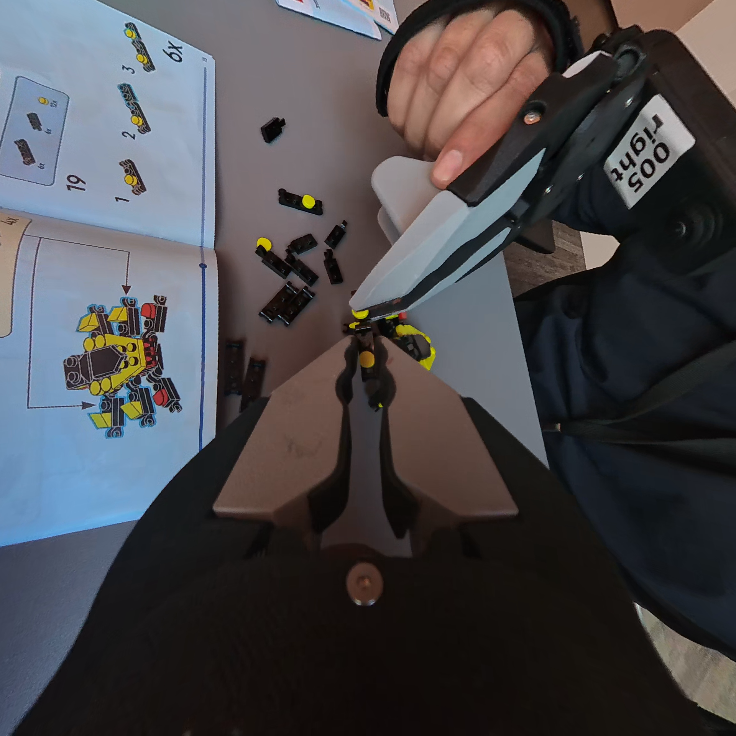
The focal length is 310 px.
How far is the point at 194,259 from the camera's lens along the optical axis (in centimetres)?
14.6

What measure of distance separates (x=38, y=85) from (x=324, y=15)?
226 mm

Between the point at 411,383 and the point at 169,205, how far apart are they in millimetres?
153

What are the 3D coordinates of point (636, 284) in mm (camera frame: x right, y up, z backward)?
(239, 74, -274)

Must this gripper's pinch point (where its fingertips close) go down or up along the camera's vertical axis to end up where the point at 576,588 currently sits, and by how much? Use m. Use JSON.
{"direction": "down", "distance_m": 0.053}

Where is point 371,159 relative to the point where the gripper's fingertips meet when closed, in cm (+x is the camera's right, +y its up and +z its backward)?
(0.3, 15.1, -9.4)

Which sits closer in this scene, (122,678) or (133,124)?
(122,678)

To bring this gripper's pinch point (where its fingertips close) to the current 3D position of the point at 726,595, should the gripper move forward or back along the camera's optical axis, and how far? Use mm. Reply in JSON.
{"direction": "forward", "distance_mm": 66}

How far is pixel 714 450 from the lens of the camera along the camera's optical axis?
0.228 metres

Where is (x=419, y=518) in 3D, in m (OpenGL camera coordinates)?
(0.012, -0.034, -0.069)

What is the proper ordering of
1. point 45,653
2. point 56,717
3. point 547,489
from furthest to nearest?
point 45,653 → point 547,489 → point 56,717

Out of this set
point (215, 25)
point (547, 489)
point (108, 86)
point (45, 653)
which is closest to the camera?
point (547, 489)

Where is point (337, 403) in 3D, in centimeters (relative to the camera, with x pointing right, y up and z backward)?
(-0.9, -1.1, -9.3)

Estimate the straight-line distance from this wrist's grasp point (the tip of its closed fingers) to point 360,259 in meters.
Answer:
0.090

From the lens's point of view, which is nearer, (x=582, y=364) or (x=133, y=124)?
(x=133, y=124)

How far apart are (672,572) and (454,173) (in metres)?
0.332

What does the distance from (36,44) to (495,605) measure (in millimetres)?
274

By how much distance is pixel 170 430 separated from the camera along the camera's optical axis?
0.130 metres

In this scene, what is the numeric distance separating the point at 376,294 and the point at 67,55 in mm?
190

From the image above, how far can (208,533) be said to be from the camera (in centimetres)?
6.0

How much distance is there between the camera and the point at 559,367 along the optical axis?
0.312 meters

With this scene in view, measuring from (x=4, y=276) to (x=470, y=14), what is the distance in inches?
8.57

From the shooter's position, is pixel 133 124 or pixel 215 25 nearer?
pixel 133 124

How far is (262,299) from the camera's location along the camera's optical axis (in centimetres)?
17.5

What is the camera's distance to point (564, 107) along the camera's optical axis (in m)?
0.113

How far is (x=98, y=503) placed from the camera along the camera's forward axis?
0.385ft

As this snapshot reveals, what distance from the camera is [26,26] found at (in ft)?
0.472
